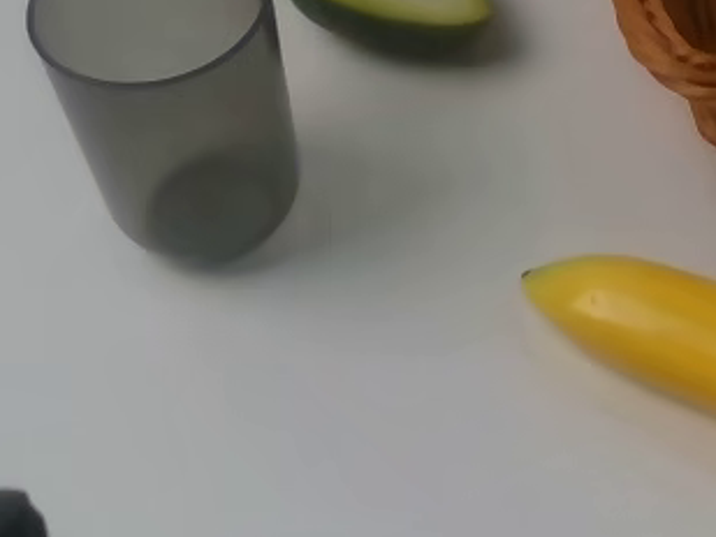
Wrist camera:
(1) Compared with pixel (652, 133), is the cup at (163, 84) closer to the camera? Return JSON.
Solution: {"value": true}
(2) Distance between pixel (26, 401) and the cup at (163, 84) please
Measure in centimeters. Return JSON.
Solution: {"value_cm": 12}
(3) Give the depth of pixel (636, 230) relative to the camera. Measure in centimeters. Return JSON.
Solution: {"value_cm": 46}
